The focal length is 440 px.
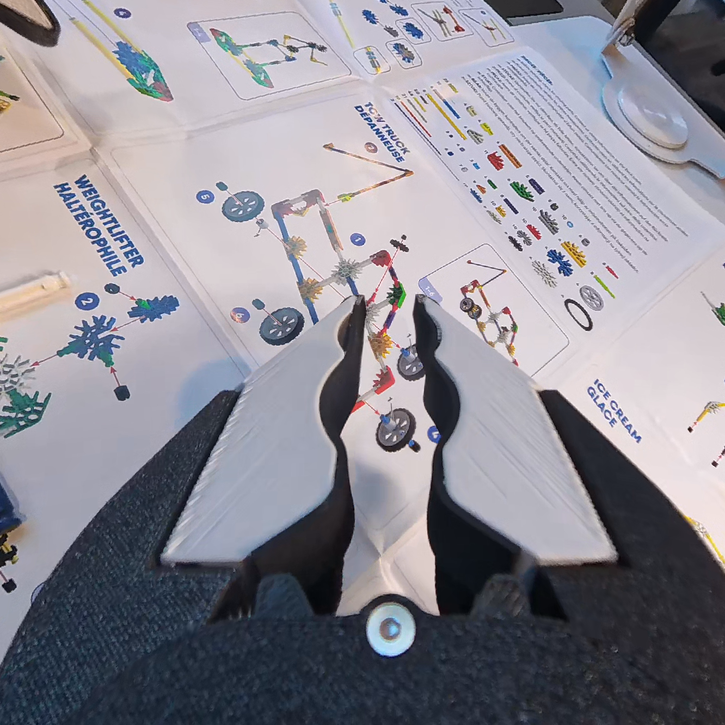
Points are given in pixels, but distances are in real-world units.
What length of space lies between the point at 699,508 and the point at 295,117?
0.861ft

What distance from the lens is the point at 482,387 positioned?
9.4 cm

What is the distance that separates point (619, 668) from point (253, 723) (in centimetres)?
3.9

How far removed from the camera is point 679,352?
0.220 meters

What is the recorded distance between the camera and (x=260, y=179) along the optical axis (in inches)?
7.68

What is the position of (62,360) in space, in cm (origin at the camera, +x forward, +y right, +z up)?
(14.8, -9.4, 0.2)

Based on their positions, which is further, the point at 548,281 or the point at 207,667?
the point at 548,281

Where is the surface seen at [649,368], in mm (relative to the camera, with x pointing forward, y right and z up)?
(213, 148, -2)

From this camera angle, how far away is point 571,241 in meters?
0.237

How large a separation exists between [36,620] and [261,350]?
0.112m

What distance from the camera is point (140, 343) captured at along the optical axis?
0.512 ft

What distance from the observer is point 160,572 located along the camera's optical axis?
0.213ft

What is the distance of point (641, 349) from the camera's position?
0.217m

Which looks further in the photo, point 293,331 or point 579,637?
point 293,331

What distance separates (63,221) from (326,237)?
3.78 inches

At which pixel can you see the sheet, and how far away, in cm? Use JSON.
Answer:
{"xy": [189, 388], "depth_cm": 15.5}

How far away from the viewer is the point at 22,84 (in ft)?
0.591
